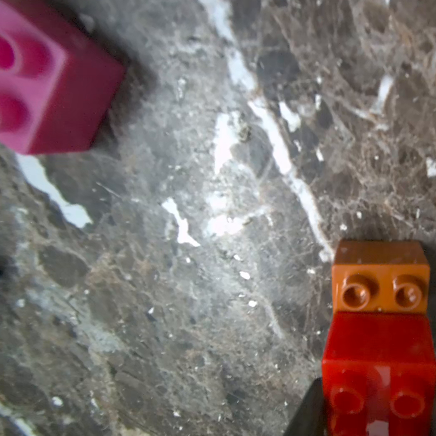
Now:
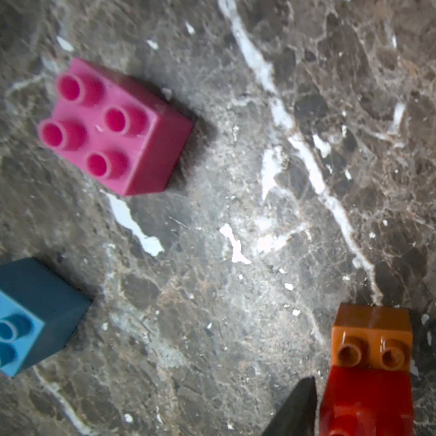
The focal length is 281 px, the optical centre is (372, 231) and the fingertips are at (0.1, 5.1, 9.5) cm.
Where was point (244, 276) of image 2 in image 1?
[192, 260]
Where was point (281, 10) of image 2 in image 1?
out of view
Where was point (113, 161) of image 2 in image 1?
[2, 108]
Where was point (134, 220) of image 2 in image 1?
[50, 182]
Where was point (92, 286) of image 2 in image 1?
[0, 256]
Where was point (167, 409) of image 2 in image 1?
[103, 394]
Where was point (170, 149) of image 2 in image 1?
[93, 99]
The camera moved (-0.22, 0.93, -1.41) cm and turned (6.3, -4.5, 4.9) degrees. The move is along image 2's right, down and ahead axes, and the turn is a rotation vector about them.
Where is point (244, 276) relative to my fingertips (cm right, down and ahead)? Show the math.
Match in image 1: (192, 260)
Lens distortion: small
Corrected for the turn = (192, 260) rotated by (-6.3, 4.5, -4.9) degrees = (223, 304)
Disparity in y = 304 − 276 = 28 px
Pixels from centre = 304 − 231 = 73 px
Depth = (focal length × move down − pixels from centre × move ahead) ÷ disparity = (281 × 0.93 − 73 × (-1.41)) ÷ 28 = (261.33 − (-102.93)) ÷ 28 = 364.26 ÷ 28 = 13.0 cm
Right of the camera = (x − centre x) × depth ÷ focal length = (244 − 372) × 13.0 ÷ 281 = -5.9 cm
Down from the camera = (y − centre y) × depth ÷ focal length = (276 − 231) × 13.0 ÷ 281 = 2.1 cm
Offset = (right, down, depth) − fingertips = (-5.9, 2.1, 13.0) − (0.1, 5.1, 9.5) = (-6.0, -3.0, 3.5) cm
Would the fingertips close on that exact spot? no
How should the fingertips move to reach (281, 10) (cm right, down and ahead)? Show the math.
Match in image 1: out of view, so can't triangulate
Depth ≈ 10.4 cm
Right of the camera ≈ -3.4 cm
Down from the camera ≈ -7.6 cm
Offset = (right, down, depth) − fingertips = (-3.4, -7.6, 10.4) − (0.1, 5.1, 9.5) = (-3.5, -12.7, 0.9) cm
Would the fingertips close on that exact spot? no
